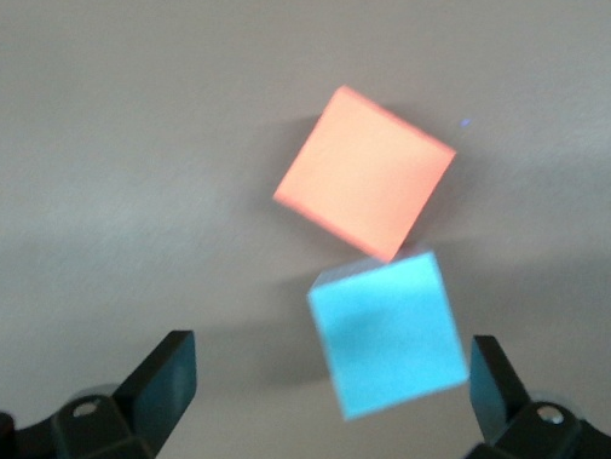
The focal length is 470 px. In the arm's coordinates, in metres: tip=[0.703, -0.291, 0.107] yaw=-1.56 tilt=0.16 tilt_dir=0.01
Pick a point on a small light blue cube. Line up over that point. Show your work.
Small light blue cube: at (388, 331)
Spot straight below the gripper: (341, 324)
Error right in the image ≈ 0.022 m
Error up in the image ≈ -0.003 m
Image right, in the arm's axes = (cos(yaw), sin(yaw)) = (cos(-1.56), sin(-1.56)) = (0.011, -1.000)
Image up, in the arm's axes = (-sin(yaw), cos(yaw)) = (1.000, 0.011)
Move = error right × image right + error up × image up = 0.022 × (0.011, -1.000) + (-0.003) × (1.000, 0.011) = (-0.003, -0.022) m
Goal = tip + move = (0.703, -0.291) + (-0.003, -0.022) = (0.700, -0.313) m
Length of the move = √((-0.003)² + (-0.022)²) = 0.022 m
Lined up before moving (within 0.02 m)? 0.022 ≥ 0.02, so no
